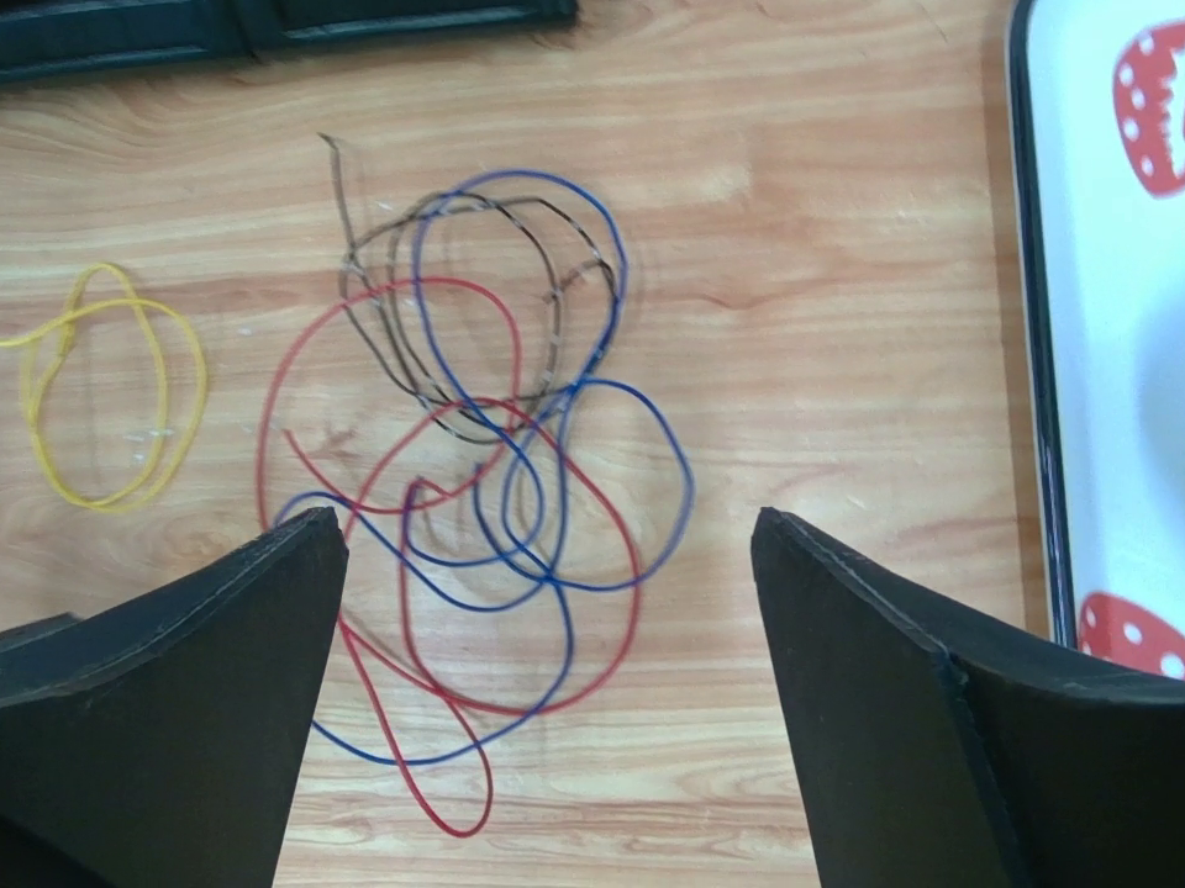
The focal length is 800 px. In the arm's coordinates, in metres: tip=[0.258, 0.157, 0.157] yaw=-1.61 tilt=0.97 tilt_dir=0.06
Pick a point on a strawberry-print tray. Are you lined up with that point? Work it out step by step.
Strawberry-print tray: at (1181, 121)
Spot straight below the gripper: (609, 520)
Gap right in the image ~ 0.197 m
Gap up in the image ~ 0.133 m
Image right, in the arm's axes = (cos(yaw), sin(yaw)) = (cos(-1.61), sin(-1.61)) = (-0.039, -0.999)
Image up, in the arm's axes = (-sin(yaw), cos(yaw)) = (0.999, -0.039)
Move = gap right * image right + gap up * image up = 0.197 * (-0.039, -0.999) + 0.133 * (0.999, -0.039) = (0.125, -0.202) m
New position = tip + move = (0.258, 0.157) + (0.125, -0.202) = (0.383, -0.045) m
Length of the move = sqrt(0.125**2 + (-0.202)**2) = 0.238 m
Lined up (within 0.02 m)? 0.238 >= 0.02, so no
